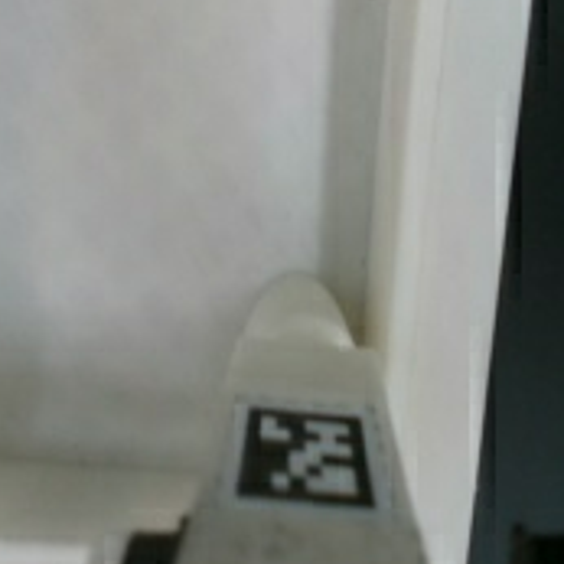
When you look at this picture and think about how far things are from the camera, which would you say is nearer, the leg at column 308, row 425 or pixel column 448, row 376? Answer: Closer: the leg at column 308, row 425
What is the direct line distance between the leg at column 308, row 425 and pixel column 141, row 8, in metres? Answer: Looks like 0.086 m.
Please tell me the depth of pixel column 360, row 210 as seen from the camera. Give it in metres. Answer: Close to 0.149 m.
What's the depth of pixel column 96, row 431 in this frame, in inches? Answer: Roughly 5.9 in from the viewpoint.
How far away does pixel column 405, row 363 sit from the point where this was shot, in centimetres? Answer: Roughly 12.6 cm from the viewpoint.
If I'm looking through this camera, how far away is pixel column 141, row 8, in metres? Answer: 0.137 m.
